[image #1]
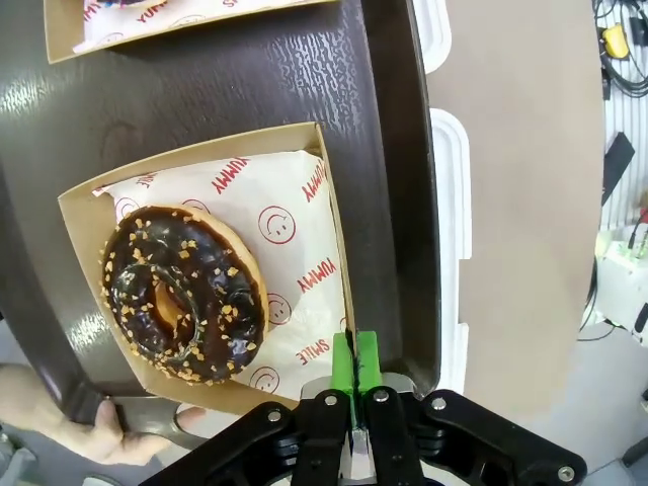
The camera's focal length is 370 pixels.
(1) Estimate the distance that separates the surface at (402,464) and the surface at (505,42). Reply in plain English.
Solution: Straight-line distance, the surface at (402,464) to the surface at (505,42): 44.4 centimeters.
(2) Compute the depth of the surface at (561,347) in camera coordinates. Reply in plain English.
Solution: The depth of the surface at (561,347) is 52.9 centimeters.
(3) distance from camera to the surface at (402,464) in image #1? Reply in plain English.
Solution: The scene depth at the surface at (402,464) in image #1 is 7.1 centimeters.
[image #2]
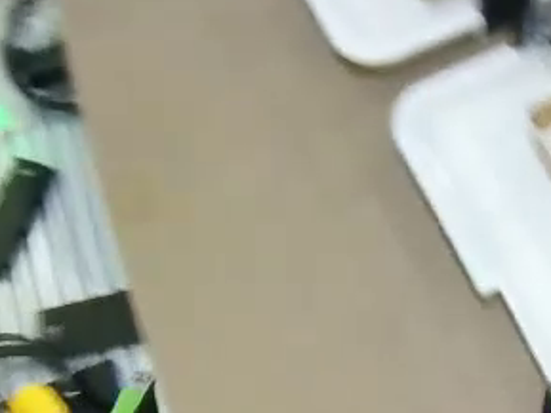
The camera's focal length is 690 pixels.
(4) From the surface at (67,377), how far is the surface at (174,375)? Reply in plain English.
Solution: The surface at (67,377) and the surface at (174,375) sit about 20.4 centimeters from each other.
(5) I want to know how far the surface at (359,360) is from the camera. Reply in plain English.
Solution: The surface at (359,360) has a depth from the camera of 49.9 centimeters.
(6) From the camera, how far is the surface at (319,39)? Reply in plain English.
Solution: Measured from the camera, the surface at (319,39) is 63.1 centimeters away.
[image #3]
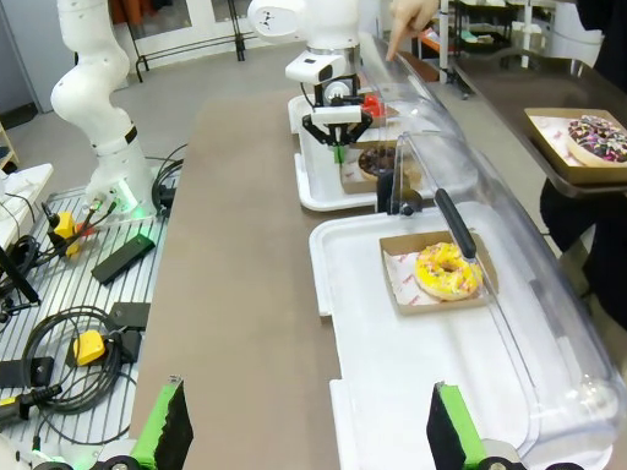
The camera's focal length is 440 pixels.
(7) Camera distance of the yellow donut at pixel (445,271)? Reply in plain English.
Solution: The distance between the lens and the yellow donut at pixel (445,271) is 58.7 centimeters.
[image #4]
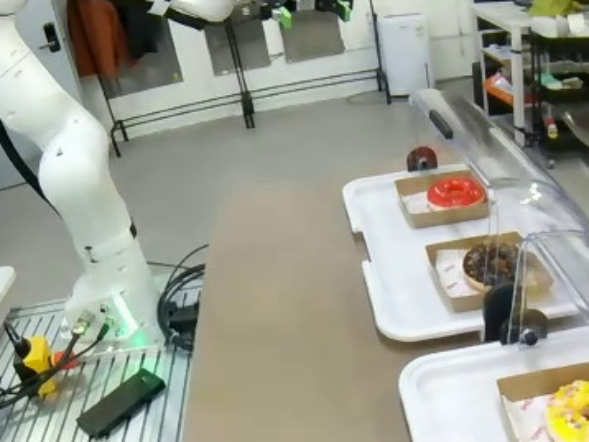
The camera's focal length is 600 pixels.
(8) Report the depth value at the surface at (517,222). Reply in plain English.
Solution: The camera sees the surface at (517,222) at a depth of 63.1 centimeters.
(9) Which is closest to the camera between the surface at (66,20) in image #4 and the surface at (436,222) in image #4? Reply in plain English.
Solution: Of the surface at (66,20) in image #4 and the surface at (436,222) in image #4, the lower depth value goes to the surface at (436,222) in image #4.
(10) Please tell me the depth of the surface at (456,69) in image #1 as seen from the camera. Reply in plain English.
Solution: The distance between the lens and the surface at (456,69) in image #1 is 35.7 centimeters.
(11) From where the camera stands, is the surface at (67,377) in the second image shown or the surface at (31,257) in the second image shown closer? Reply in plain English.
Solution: Of the surface at (67,377) in the second image shown and the surface at (31,257) in the second image shown, the lower depth value goes to the surface at (67,377) in the second image shown.
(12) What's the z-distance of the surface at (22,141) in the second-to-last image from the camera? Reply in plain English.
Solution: The scene depth at the surface at (22,141) in the second-to-last image is 344.4 centimeters.
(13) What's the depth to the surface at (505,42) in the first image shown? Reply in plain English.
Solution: Relative to the camera, the surface at (505,42) in the first image shown sits at a depth of 34.5 centimeters.
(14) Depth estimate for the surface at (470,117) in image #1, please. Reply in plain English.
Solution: From the look of it, the surface at (470,117) in image #1 is 37.9 centimeters from the camera.
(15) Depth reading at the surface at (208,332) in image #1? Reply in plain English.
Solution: The z-distance from the camera to the surface at (208,332) in image #1 is 15.3 centimeters.
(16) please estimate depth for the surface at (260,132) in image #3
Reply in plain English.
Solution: In camera coordinates, the surface at (260,132) in image #3 has a depth of 99.7 centimeters.
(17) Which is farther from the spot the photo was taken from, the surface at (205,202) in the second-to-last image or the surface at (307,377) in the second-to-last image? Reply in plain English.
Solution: Seen from the camera, of the surface at (205,202) in the second-to-last image and the surface at (307,377) in the second-to-last image the further one is the surface at (205,202) in the second-to-last image.
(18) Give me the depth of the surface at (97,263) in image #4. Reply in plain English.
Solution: Relative to the camera, the surface at (97,263) in image #4 sits at a depth of 99.6 centimeters.
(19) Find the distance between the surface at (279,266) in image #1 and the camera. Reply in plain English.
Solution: The z-distance from the camera to the surface at (279,266) in image #1 is 16.4 centimeters.
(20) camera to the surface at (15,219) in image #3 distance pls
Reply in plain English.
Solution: Relative to the camera, the surface at (15,219) in image #3 sits at a depth of 98.9 centimeters.
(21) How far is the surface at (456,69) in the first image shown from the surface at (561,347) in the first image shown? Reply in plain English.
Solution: The surface at (456,69) in the first image shown and the surface at (561,347) in the first image shown sit about 48.8 centimeters from each other.
